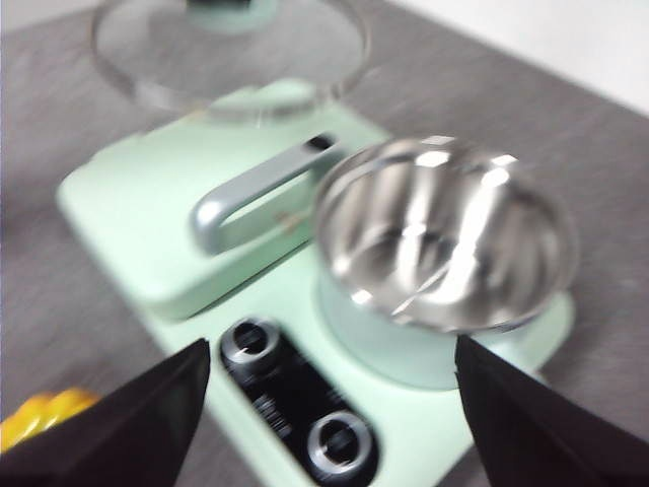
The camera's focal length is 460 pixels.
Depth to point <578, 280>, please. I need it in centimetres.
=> 43.1 centimetres
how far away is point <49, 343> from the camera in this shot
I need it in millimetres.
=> 375 millimetres
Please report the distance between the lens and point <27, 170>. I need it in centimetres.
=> 49.6 centimetres
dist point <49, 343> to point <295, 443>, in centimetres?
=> 23.3 centimetres
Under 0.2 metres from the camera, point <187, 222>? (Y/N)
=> N
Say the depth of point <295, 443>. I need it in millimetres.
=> 279 millimetres
